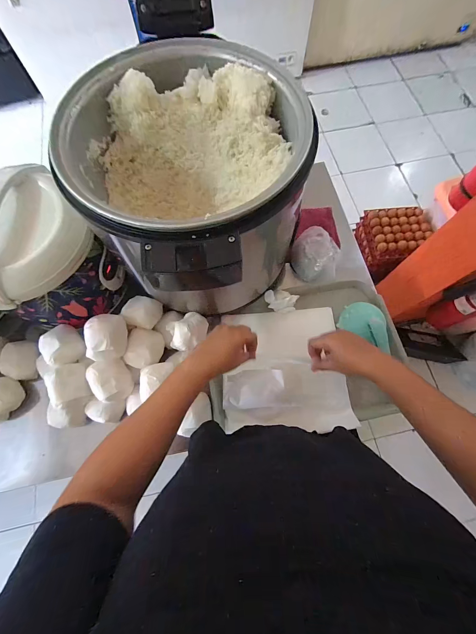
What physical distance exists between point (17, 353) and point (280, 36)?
2.59 meters

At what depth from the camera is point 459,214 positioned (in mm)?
891

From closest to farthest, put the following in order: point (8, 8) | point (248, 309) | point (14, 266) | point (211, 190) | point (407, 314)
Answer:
point (14, 266) < point (211, 190) < point (248, 309) < point (407, 314) < point (8, 8)

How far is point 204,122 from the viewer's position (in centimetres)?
44.3

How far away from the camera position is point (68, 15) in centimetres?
159.0

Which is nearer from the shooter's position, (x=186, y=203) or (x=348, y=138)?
(x=186, y=203)

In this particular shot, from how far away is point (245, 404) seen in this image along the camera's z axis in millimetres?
524

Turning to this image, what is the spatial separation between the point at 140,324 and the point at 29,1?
226.2cm

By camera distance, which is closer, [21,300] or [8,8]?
[21,300]

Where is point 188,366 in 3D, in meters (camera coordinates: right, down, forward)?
(-0.077, 0.077, 0.421)

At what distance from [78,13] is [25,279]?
7.151 ft

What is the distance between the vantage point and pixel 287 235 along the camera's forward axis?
1.684 ft

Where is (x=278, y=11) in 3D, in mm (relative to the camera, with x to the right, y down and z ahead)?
(275, -2069, 1825)

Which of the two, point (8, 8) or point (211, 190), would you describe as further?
point (8, 8)

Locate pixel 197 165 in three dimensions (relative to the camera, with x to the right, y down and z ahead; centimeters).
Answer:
(-7.5, -27.6, 49.1)

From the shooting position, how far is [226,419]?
537mm

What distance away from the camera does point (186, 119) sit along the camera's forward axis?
444 mm

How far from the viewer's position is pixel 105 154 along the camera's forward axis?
0.46 metres

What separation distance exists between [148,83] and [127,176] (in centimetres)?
14.8

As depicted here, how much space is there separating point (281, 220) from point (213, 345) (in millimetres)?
242

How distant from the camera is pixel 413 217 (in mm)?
1315

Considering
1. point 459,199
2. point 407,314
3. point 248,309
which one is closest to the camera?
point 248,309

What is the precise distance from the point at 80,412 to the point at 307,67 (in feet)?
8.91
